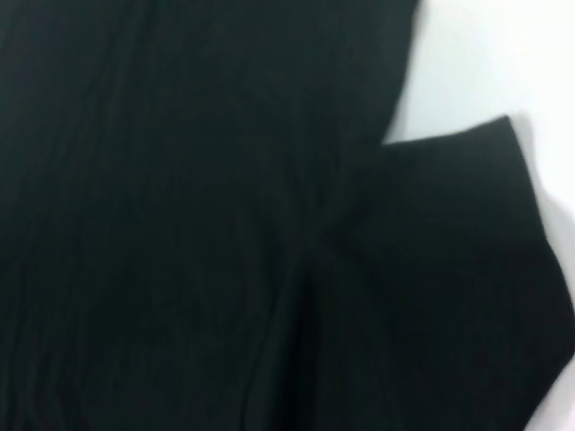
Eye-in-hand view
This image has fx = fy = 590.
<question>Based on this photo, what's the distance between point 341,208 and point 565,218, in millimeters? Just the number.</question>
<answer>105</answer>
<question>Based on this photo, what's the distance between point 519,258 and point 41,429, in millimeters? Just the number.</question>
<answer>300</answer>
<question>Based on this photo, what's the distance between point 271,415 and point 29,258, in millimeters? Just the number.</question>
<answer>231</answer>
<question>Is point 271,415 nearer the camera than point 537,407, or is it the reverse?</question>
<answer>point 537,407</answer>
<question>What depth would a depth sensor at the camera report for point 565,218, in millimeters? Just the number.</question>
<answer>252</answer>
